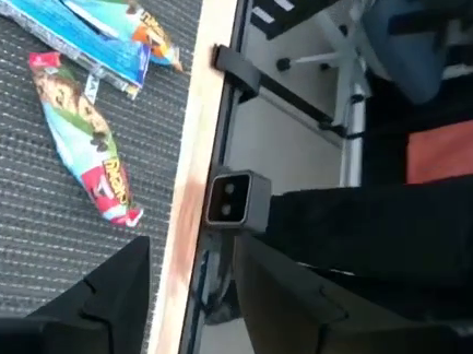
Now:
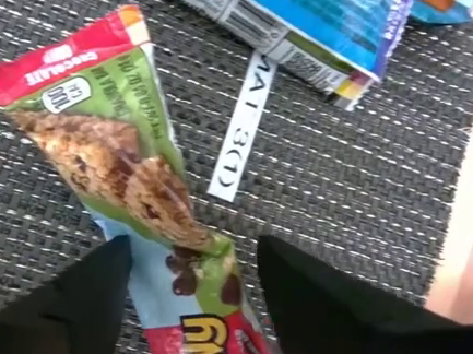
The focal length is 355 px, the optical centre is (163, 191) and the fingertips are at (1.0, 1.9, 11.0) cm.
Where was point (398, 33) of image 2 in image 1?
[146, 67]
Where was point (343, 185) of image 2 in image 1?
[134, 131]
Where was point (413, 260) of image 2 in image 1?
[167, 163]
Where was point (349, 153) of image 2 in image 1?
[135, 117]
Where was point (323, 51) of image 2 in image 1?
[116, 73]
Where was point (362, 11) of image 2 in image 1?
[127, 59]
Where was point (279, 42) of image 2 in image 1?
[98, 69]
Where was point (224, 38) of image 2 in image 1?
[75, 67]
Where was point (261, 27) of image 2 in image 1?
[91, 63]
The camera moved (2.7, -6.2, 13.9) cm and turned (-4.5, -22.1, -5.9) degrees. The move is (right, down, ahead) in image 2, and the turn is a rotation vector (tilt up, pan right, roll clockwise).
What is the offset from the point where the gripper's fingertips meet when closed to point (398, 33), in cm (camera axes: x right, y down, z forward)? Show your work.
In image 1: (146, 67)
Lens distortion: small
Without the rotation = (146, 67) rotated by (4.5, 22.1, 5.9) degrees = (306, 31)
Parallax in x = 306 - 398 = -92 px
Pixels from centre = 306 - 163 = 143 px
Depth = (focal length * move right - pixels from centre * move ahead) / parallax = (355 * 2.7 - 143 * 13.9) / (-92) = (958.5 - 1987.7) / (-92) = -1029.2 / (-92) = 11.2 cm
Right of the camera = (x - centre x) * depth / focal length = (398 - 163) * 11.2 / 355 = 7.4 cm
Down from the camera = (y - centre y) * depth / focal length = (33 - 191) * 11.2 / 355 = -5.0 cm
Offset = (right, down, depth) - fingertips = (7.4, -5.0, 11.2) - (1.0, 1.9, 11.0) = (6.4, -6.9, 0.2) cm
Between the fingers? no
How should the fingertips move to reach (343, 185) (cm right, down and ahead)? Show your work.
In image 1: (134, 131)
Lens distortion: small
Without the rotation = (134, 131) rotated by (4.5, 22.1, 5.9) degrees = (283, 102)
Parallax in y = 102 - 185 = -83 px
Pixels from centre = 102 - 191 = -89 px
Depth = (focal length * move down - pixels from centre * move ahead) / parallax = (355 * (-6.2) - (-89) * 13.9) / (-83) = (-2201 - (-1237.1)) / (-83) = -963.9 / (-83) = 11.6 cm
Right of the camera = (x - centre x) * depth / focal length = (343 - 163) * 11.6 / 355 = 5.9 cm
Down from the camera = (y - centre y) * depth / focal length = (185 - 191) * 11.6 / 355 = -0.2 cm
Offset = (right, down, depth) - fingertips = (5.9, -0.2, 11.6) - (1.0, 1.9, 11.0) = (4.9, -2.1, 0.6) cm
Between the fingers? maybe
